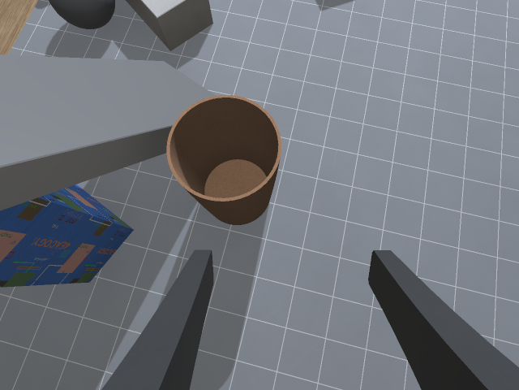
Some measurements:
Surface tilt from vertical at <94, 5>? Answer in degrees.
about 13 degrees
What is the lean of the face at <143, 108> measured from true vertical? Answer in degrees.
about 44 degrees
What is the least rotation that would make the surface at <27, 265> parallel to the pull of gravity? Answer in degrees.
about 0 degrees
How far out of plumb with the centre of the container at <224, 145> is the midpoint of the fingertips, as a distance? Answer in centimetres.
about 7.2cm
